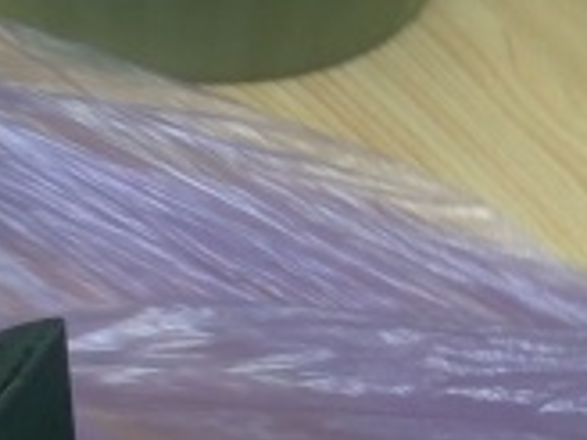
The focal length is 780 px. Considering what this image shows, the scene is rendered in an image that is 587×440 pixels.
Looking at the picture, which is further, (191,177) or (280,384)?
(191,177)

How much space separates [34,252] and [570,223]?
130 mm

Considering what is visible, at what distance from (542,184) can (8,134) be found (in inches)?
5.28

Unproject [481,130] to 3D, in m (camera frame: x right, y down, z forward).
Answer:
(0.050, -0.024, 0.213)

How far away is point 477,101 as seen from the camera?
22.0 cm

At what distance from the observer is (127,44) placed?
198 millimetres

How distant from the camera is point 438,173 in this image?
0.661 ft

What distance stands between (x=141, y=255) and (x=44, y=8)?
70mm

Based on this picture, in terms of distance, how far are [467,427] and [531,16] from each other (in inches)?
5.61

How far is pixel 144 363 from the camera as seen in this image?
0.156m

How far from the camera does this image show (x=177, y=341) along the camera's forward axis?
16.1 centimetres

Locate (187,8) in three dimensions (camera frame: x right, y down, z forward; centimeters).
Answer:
(-2.5, -4.9, 18.8)

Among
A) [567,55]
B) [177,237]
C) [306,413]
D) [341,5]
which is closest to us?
[306,413]

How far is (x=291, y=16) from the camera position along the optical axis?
19.6cm

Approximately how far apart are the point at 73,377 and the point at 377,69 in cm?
12.2

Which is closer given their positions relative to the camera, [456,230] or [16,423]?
[16,423]

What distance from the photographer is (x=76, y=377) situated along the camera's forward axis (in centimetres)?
15.0

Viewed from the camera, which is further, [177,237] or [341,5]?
[341,5]

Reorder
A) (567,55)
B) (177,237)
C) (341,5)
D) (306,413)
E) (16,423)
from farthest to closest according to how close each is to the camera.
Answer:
(567,55) > (341,5) > (177,237) > (306,413) > (16,423)

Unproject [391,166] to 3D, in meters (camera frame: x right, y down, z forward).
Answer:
(0.025, -0.013, 0.201)

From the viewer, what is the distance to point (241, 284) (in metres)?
0.172

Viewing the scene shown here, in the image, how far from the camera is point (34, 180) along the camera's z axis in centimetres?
18.1

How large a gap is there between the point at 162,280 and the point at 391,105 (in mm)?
83
